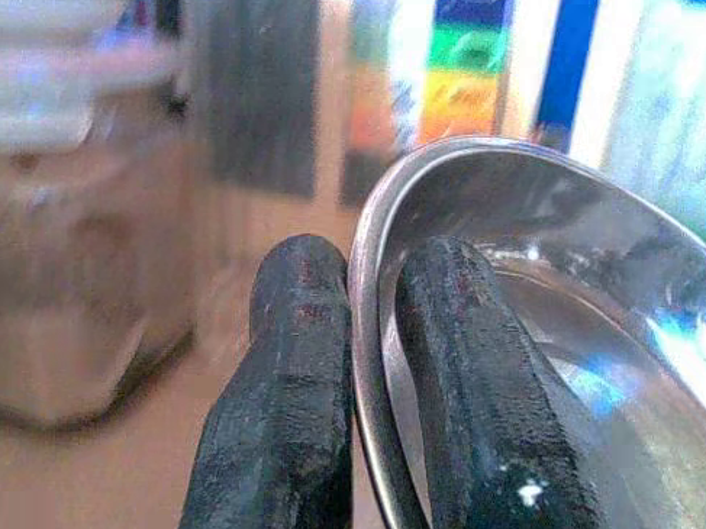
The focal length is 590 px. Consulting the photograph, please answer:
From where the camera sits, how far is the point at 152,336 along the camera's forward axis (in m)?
0.241

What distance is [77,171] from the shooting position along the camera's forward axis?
190 mm

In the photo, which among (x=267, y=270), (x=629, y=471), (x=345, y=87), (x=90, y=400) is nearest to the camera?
(x=267, y=270)

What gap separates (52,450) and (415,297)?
0.648 feet

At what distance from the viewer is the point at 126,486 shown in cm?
21.3

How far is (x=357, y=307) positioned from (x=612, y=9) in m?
0.209

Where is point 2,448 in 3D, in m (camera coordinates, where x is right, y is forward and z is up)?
(-0.135, 0.223, -0.071)

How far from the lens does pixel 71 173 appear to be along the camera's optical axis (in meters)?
0.189

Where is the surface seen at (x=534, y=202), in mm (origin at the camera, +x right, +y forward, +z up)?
(52, 169, 18)

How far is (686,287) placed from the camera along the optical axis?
18.2cm

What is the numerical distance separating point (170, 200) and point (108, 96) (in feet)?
0.154

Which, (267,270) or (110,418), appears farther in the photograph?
(110,418)

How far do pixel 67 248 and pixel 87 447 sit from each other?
8.4 cm

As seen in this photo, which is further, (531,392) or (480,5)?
(480,5)

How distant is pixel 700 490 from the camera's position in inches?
6.33

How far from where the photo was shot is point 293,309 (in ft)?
0.248

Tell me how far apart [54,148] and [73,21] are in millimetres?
44

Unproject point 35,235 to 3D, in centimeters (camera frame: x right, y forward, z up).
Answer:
(-10.4, 18.7, 0.9)

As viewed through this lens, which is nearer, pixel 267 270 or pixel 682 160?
pixel 267 270

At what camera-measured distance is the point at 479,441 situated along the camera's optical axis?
60 mm

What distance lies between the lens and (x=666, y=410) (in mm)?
178

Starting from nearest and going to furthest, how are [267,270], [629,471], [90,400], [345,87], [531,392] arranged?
[531,392] → [267,270] → [629,471] → [90,400] → [345,87]
